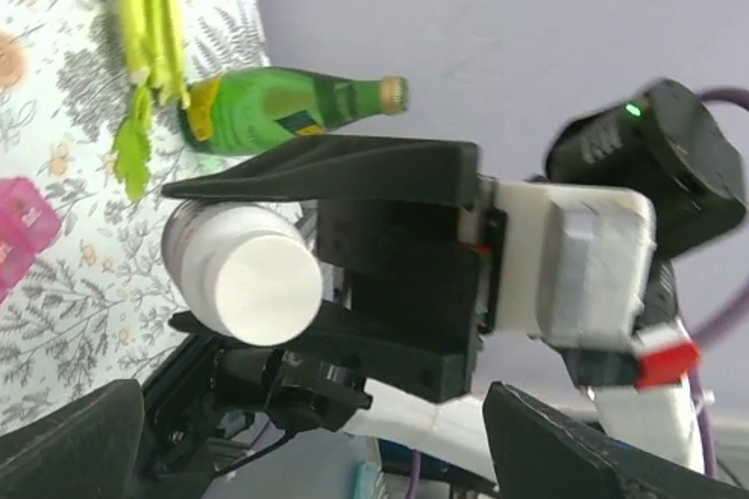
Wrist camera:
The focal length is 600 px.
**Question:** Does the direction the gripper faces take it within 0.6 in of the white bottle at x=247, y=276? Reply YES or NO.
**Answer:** NO

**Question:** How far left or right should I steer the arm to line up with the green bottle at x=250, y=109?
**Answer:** Roughly 5.4 cm to the left.

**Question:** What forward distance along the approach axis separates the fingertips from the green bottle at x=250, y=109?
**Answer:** 34.3 cm more.

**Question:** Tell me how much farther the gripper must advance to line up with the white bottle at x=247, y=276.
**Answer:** 5.6 cm from the fingertips.

